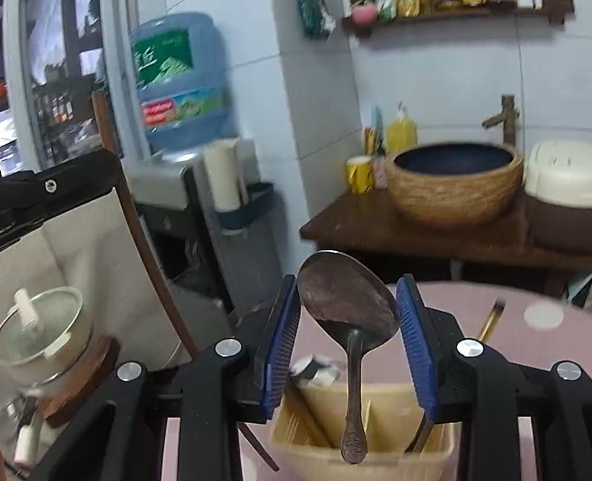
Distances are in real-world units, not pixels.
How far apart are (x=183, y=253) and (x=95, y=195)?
37.68 inches

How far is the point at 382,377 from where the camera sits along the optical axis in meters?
0.450

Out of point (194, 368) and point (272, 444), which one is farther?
point (272, 444)

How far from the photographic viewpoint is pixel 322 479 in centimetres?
26.5

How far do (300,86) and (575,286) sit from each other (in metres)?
0.896

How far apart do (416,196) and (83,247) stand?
971mm

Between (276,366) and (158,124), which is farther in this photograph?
(158,124)

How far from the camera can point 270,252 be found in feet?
3.730

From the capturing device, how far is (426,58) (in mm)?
923

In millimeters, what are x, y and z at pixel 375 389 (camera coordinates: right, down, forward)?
(64, 132, 271)

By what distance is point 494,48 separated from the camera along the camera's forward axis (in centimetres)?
77.8

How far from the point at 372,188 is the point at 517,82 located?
0.603 m

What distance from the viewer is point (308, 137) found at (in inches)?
37.34

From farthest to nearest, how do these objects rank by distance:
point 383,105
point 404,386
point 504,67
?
1. point 383,105
2. point 504,67
3. point 404,386

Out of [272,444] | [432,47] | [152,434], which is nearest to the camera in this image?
[152,434]

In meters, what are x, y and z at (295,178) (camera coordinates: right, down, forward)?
(-0.002, -0.177, 0.966)

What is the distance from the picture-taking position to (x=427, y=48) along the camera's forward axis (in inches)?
35.65

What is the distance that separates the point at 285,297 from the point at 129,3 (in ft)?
4.061

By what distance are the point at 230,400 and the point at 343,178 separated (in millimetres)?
1094

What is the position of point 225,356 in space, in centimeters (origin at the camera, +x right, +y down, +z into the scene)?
(-1.8, 2.9, 8.0)

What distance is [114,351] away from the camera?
23.68 inches

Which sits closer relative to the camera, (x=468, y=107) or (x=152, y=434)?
(x=152, y=434)

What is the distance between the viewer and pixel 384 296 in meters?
0.112
